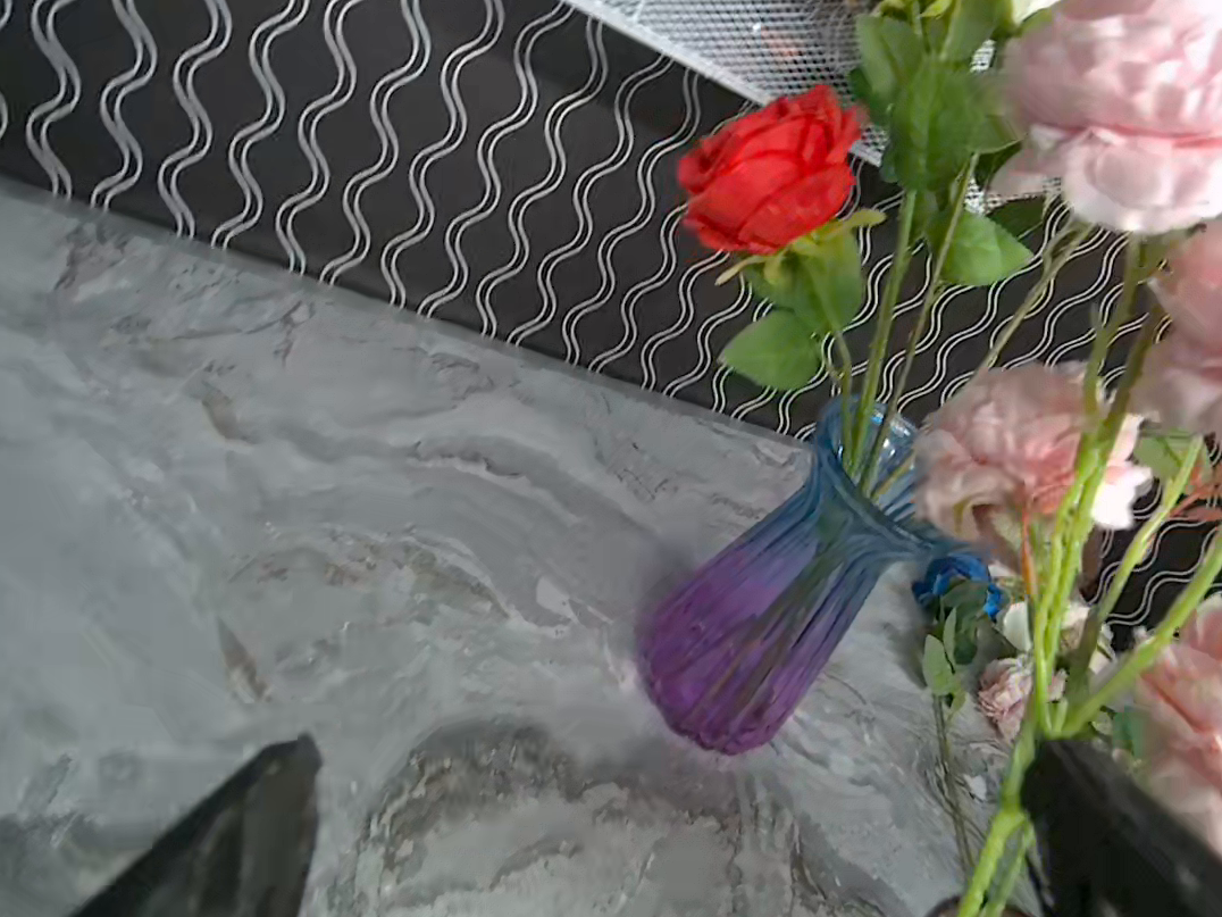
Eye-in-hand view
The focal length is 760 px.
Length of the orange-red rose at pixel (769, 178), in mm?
~80 millimetres
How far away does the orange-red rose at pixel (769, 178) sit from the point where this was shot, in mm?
~301 millimetres
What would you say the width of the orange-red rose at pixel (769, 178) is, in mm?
~52 millimetres
